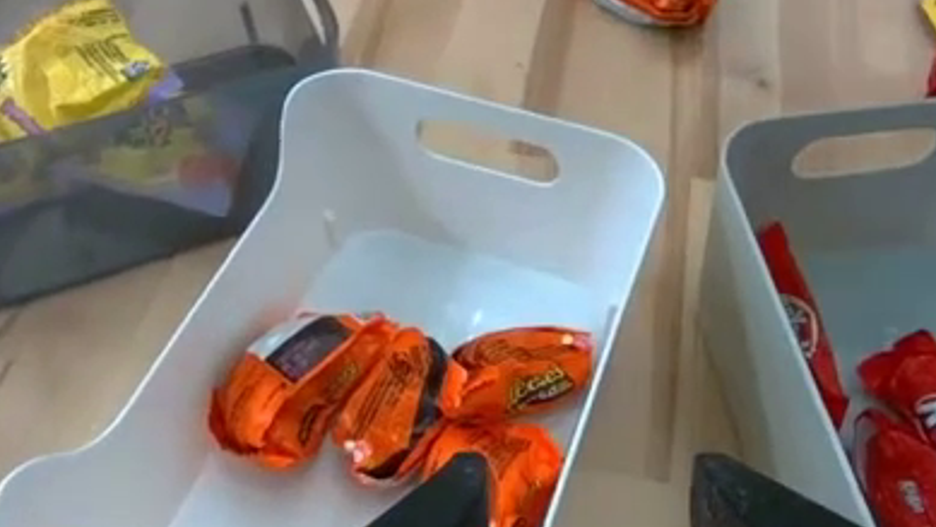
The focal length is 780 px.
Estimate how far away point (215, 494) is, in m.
0.277
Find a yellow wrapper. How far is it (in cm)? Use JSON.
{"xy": [73, 73], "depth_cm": 33.8}
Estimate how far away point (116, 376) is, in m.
0.306
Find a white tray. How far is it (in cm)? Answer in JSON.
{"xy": [143, 523], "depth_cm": 25.6}
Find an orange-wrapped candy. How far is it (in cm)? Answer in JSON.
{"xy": [299, 374], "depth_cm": 27.2}
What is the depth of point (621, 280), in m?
0.305
